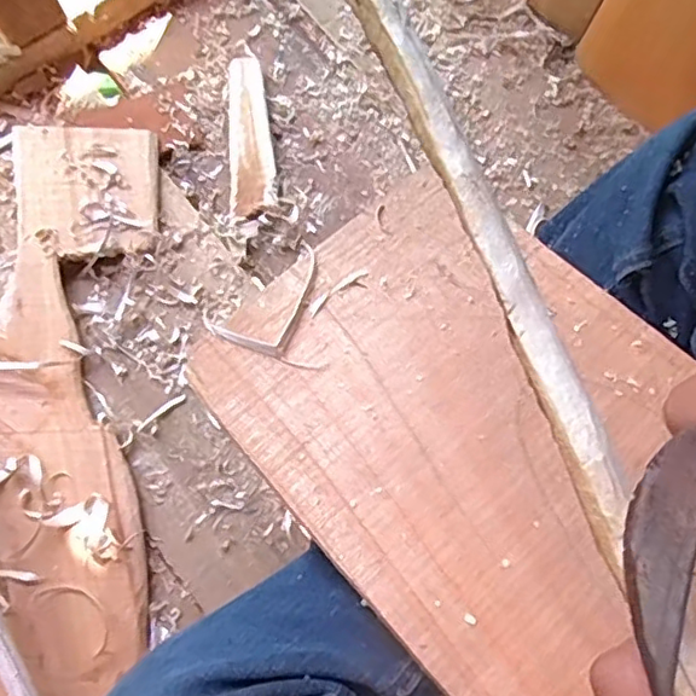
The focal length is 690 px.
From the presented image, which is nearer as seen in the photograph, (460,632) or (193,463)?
(460,632)

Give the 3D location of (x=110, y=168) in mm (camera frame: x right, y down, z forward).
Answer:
(-187, -142, 546)

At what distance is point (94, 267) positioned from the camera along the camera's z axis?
1.794ft

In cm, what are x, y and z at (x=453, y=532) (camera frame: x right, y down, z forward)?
(4.9, 8.5, 32.1)

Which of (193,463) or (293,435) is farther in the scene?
(193,463)

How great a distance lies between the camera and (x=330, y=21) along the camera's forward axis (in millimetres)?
601

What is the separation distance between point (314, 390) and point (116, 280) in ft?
0.867

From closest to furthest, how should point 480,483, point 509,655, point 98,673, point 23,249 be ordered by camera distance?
point 509,655 → point 480,483 → point 98,673 → point 23,249

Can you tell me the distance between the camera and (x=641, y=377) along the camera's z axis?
34.9 cm

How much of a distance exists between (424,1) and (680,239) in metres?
0.359

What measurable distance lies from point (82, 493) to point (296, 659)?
0.261 m

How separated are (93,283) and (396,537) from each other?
0.347 meters

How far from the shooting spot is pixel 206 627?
12.69 inches

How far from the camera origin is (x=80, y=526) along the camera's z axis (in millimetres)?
487

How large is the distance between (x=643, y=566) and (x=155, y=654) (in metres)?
0.234

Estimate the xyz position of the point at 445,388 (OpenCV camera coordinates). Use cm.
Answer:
(5.0, 2.1, 35.3)

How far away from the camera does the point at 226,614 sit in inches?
12.89

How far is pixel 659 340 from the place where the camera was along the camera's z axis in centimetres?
35.7

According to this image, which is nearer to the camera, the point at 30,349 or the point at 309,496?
the point at 309,496

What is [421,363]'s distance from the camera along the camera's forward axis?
36.0cm

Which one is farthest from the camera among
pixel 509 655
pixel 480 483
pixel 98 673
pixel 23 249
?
pixel 23 249

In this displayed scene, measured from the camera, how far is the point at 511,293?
202 mm

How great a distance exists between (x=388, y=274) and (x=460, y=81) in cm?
28.3
